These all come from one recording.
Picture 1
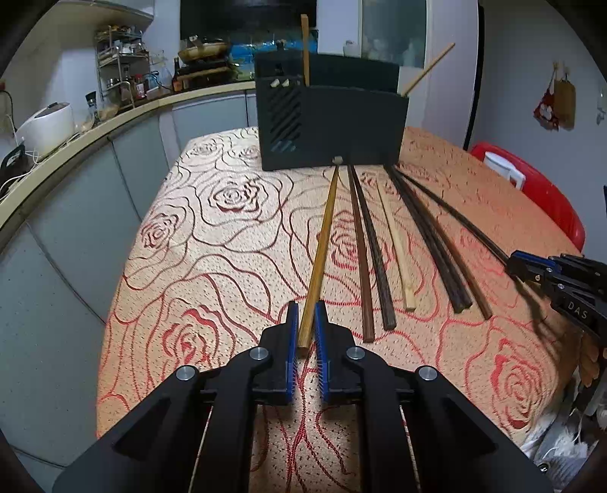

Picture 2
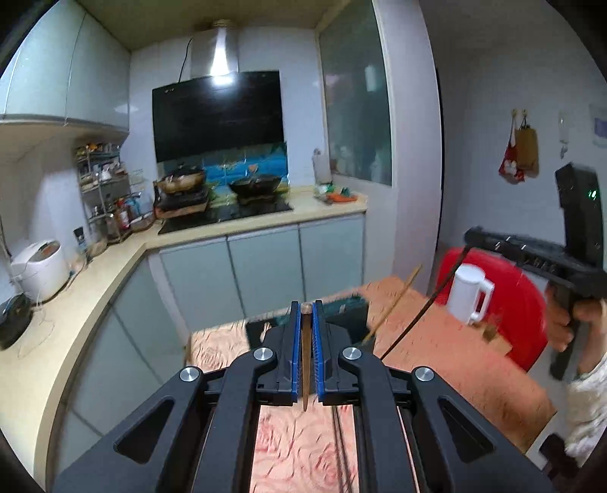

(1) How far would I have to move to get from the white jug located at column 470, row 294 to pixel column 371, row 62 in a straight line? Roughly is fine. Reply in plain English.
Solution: I get 1139 mm.
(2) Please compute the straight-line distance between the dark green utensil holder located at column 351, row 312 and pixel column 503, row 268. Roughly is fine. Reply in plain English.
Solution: About 837 mm, straight-line.
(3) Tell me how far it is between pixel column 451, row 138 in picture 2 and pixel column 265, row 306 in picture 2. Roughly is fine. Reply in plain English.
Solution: approx 2274 mm
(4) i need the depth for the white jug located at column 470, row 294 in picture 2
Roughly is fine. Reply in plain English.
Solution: The depth is 717 mm.
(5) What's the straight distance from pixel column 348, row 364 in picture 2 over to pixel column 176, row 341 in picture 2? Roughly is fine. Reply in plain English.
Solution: Close to 1401 mm.
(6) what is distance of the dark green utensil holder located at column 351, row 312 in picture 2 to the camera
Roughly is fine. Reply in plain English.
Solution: Close to 382 mm.
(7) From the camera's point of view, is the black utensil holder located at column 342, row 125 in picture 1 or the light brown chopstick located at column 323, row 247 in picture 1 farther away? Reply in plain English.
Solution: The black utensil holder is further away.
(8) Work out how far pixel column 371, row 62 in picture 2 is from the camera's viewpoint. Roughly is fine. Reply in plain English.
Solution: Depth: 829 mm.
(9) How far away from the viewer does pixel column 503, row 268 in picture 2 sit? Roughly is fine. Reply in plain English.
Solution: Depth: 716 mm.
